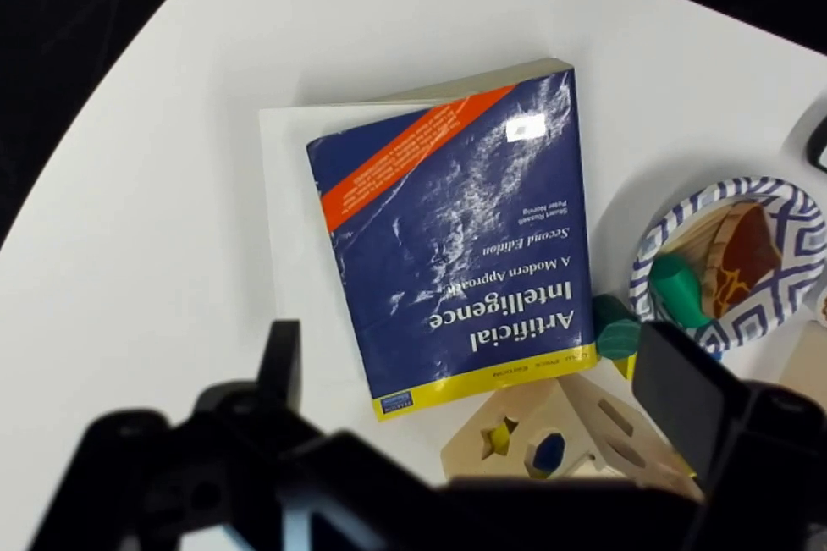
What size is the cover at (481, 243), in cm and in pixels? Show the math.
True size ≈ 18.2 cm
Opposite edges: (341, 280), (584, 217)
Size in pixels = √((584 − 341)² + (280 − 217)²) = 251 px
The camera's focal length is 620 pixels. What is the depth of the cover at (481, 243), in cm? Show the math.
Distance = focal length × true size / size in pixels = 620 × 18.2 / 251 = 45.0 cm
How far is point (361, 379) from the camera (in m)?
0.51
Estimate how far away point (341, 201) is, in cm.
41.5
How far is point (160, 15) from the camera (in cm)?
42.3
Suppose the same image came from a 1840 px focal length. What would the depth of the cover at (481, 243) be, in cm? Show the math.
Distance = focal length × true size / size in pixels = 1840 × 18.2 / 251 = 133.4 cm
